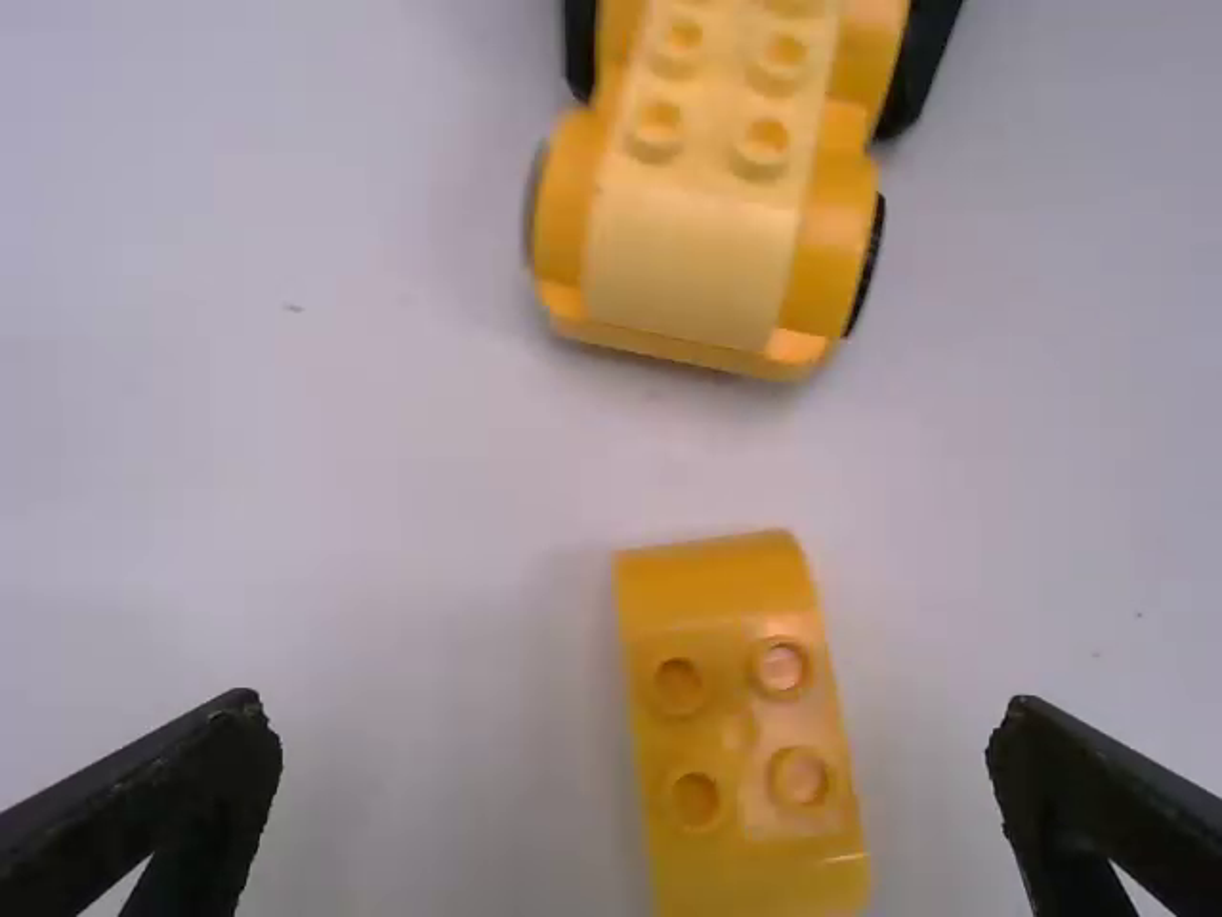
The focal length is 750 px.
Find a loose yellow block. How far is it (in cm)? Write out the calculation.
Location: (739, 725)
Edge pixels: (634, 747), (842, 719)
Size in the image = sqrt((842 - 634)^2 + (747 - 719)^2) = 210 px
Real size ≈ 3.1 cm
Depth = focal length * real size / size in the image = 750 * 3.1 / 210 = 11.1 cm
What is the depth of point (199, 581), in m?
0.14
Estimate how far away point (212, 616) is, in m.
0.14
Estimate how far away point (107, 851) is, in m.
0.07
